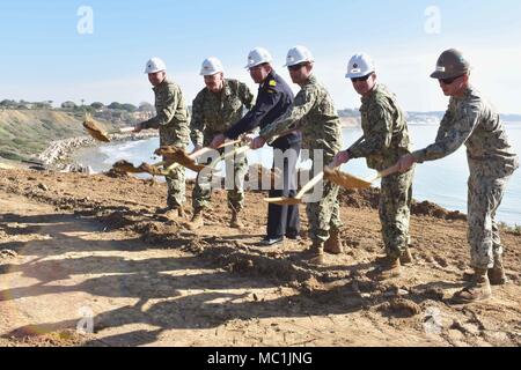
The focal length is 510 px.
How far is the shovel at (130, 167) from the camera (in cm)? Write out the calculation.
Opposite edges: (113, 164), (144, 171)
Physical span ≈ 35.3 cm
Span in the image = √((144 − 113)² + (171 − 164)²) = 32 px
Depth = focal length × physical span / span in the image = 510 × 35.3 / 32 = 562.6 cm
